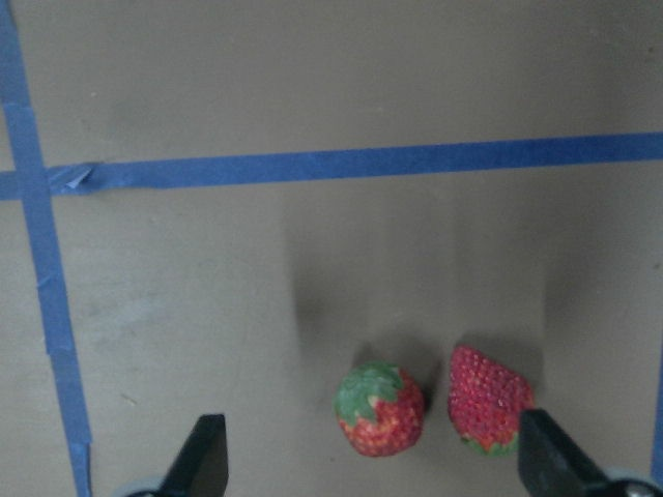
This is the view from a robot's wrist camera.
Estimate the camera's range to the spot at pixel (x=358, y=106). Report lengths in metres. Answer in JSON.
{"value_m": 0.168}
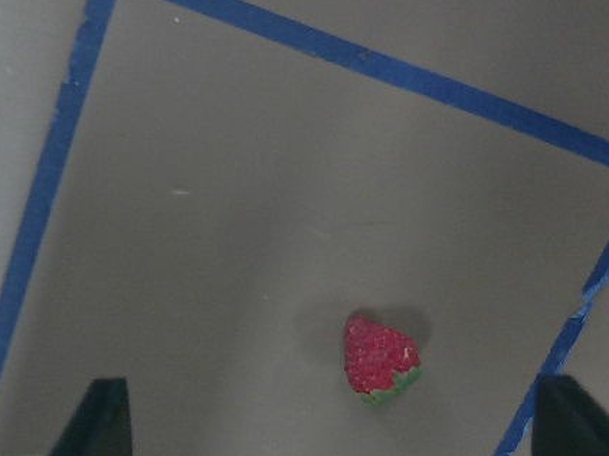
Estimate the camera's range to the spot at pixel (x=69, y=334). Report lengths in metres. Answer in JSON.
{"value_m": 0.281}
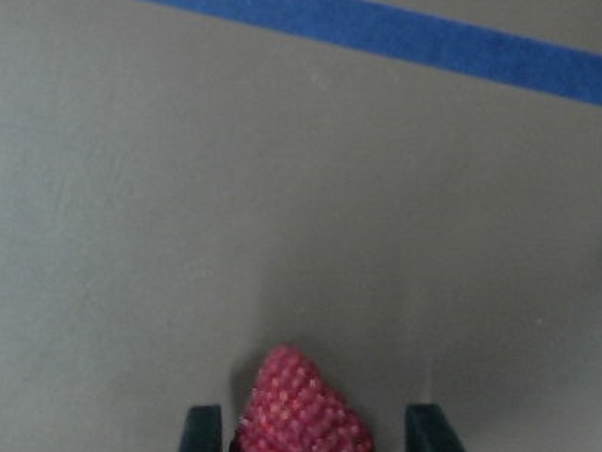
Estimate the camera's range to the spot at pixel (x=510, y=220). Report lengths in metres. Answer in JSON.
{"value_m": 0.155}
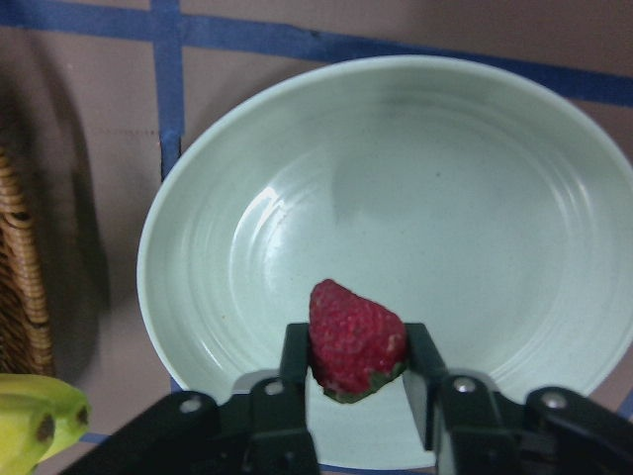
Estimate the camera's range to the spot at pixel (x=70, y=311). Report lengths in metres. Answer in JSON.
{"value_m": 0.223}
